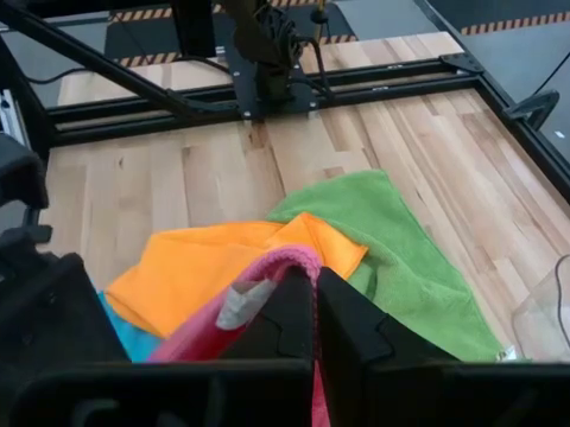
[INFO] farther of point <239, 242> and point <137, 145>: Point <137, 145>.
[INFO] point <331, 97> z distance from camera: 65 cm.
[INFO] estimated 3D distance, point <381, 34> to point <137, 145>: 233 cm.
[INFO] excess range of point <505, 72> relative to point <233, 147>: 168 cm.
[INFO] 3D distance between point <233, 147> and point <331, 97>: 19 cm.
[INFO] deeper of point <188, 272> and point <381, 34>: Point <381, 34>.
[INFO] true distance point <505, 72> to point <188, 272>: 250 cm.
